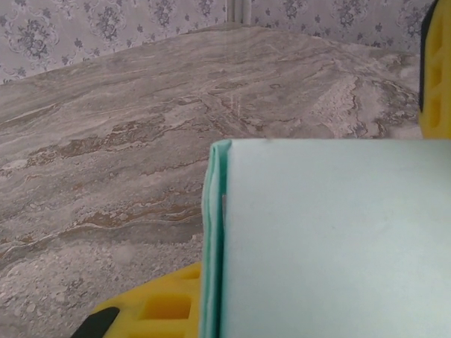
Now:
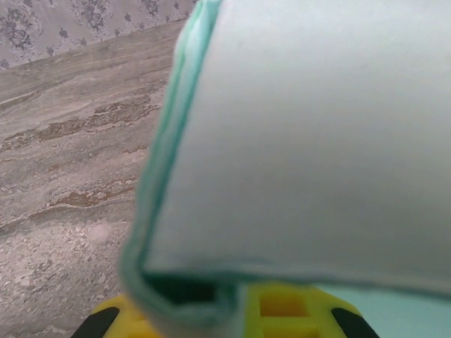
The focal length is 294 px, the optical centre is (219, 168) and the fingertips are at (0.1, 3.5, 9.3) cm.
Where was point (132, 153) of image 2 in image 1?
[150, 175]
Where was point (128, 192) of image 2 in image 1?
[148, 215]
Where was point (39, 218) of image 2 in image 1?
[68, 236]
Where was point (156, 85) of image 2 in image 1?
[170, 105]
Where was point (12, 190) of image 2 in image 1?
[40, 208]
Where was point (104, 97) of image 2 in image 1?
[121, 115]
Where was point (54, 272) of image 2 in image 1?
[85, 289]
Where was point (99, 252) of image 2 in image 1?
[125, 273]
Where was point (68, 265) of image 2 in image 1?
[98, 284]
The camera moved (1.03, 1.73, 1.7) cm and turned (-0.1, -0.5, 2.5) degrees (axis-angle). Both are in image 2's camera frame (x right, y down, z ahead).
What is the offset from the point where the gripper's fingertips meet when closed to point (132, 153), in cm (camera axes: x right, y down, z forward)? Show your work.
Same point in image 1: (150, 175)
Lens distortion: small
With the camera's turn undone = (150, 175) rotated by (0.1, 0.5, -2.5) degrees = (153, 177)
Disparity in y = 177 - 153 = 24 px
Pixels from centre = 177 - 168 = 9 px
Depth = (focal length * move down - pixels from centre * move ahead) / disparity = (294 * 1.73 - 9 * 1.7) / 24 = (508.62 - 15.3) / 24 = 493.32 / 24 = 20.6 cm
Right of the camera = (x - centre x) * depth / focal length = (132 - 219) * 20.6 / 294 = -6.1 cm
Down from the camera = (y - centre y) * depth / focal length = (153 - 168) * 20.6 / 294 = -1.1 cm
From the fingertips = (right, down, depth) - fingertips = (-6.1, -1.1, 20.6) - (0.1, 3.5, 9.3) = (-6.2, -4.6, 11.3) cm
Between the fingers? no
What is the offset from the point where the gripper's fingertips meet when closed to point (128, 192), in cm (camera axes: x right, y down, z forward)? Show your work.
Same point in image 1: (148, 215)
Lens distortion: small
With the camera's turn undone = (148, 215) rotated by (0.1, 0.5, -2.5) degrees = (153, 217)
Disparity in x = 153 - 128 = 25 px
Pixels from centre = 153 - 219 = -66 px
Depth = (focal length * move right - pixels from centre * move ahead) / disparity = (294 * 1.03 - (-66) * 1.7) / 25 = (302.82 - (-112.2)) / 25 = 415.02 / 25 = 16.6 cm
Right of the camera = (x - centre x) * depth / focal length = (128 - 219) * 16.6 / 294 = -5.1 cm
Down from the camera = (y - centre y) * depth / focal length = (192 - 168) * 16.6 / 294 = 1.4 cm
From the fingertips = (right, down, depth) - fingertips = (-5.1, 1.4, 16.6) - (0.1, 3.5, 9.3) = (-5.2, -2.1, 7.3) cm
Between the fingers? no
